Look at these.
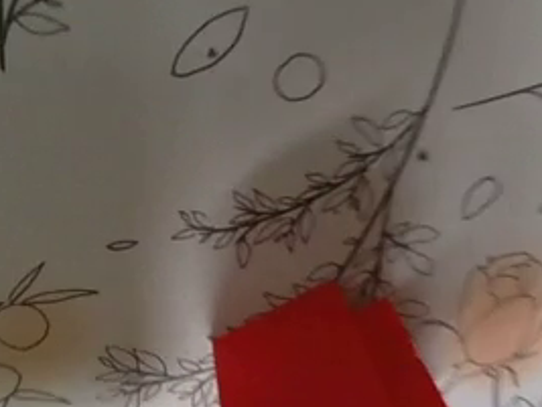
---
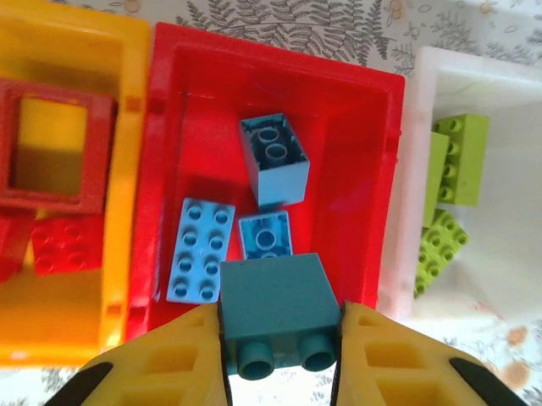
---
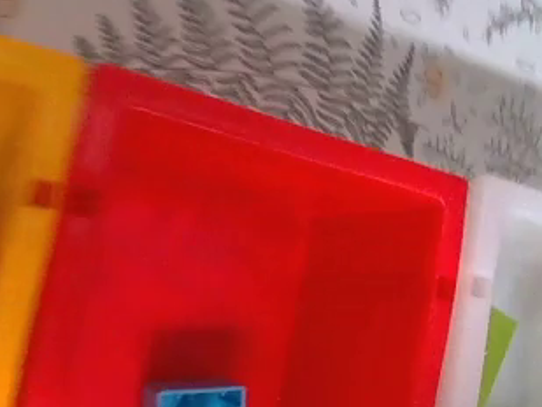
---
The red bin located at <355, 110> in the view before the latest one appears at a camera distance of 7.4in.
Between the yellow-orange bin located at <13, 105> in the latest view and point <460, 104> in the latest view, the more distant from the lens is point <460, 104> in the latest view.
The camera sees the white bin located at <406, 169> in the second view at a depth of 6.6in.
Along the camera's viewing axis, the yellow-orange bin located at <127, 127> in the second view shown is 5.3in out.
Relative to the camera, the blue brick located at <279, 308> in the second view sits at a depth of 3.4in.
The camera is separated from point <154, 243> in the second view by 5.6in.
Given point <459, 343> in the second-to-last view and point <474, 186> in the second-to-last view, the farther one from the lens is point <459, 343> in the second-to-last view.
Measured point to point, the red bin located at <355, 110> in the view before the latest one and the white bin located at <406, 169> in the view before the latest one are 1.8in apart.
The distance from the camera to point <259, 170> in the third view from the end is 4.1in.
